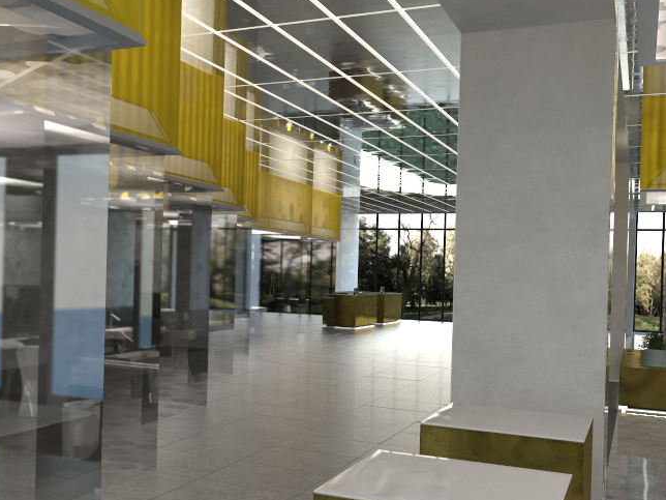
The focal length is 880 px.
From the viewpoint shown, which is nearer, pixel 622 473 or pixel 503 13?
pixel 503 13

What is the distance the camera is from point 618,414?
1809 cm

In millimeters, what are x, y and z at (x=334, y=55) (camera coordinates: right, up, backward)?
(-8, 3075, -14522)

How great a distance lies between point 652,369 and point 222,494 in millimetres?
11328

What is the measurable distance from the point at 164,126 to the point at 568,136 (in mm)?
4561

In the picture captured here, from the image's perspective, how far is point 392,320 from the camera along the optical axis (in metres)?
47.6

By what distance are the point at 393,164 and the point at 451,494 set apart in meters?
23.7

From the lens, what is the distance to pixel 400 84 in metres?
16.9

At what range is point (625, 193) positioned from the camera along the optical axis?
79.1ft

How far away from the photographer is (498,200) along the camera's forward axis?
11.2 m

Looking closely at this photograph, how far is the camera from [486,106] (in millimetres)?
11266

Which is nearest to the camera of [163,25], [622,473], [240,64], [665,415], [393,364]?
[163,25]

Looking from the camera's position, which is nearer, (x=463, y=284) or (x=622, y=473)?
(x=463, y=284)

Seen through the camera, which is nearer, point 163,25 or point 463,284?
point 163,25

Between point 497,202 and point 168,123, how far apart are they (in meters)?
3.97

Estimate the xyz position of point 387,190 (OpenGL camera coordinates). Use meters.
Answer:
(2.08, 2.42, -38.21)

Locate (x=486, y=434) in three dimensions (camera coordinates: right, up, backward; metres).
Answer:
(1.25, -1.58, -8.09)

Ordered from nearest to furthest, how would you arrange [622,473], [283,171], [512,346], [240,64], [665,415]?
[512,346], [622,473], [240,64], [665,415], [283,171]

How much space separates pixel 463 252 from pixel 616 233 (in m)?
13.9

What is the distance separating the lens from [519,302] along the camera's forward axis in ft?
36.4

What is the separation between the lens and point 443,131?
73.8 feet

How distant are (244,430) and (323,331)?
79.4 feet

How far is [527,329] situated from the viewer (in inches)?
435
